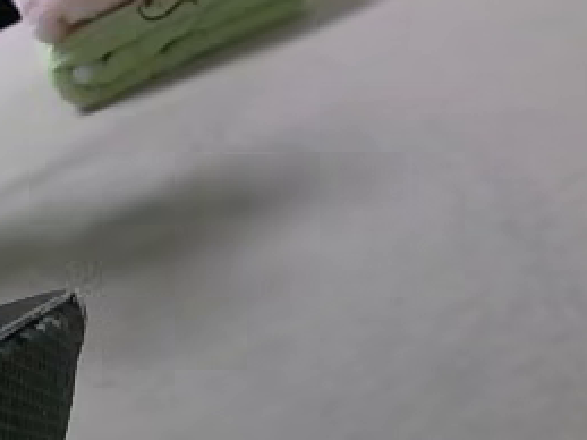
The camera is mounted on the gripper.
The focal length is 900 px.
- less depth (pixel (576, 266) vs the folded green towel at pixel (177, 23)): pixel (576, 266)
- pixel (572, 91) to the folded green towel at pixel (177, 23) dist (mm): 241
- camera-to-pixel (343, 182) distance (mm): 342
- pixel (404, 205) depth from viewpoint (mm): 312
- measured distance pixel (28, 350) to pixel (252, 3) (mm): 450
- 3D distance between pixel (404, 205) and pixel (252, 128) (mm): 120
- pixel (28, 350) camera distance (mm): 83
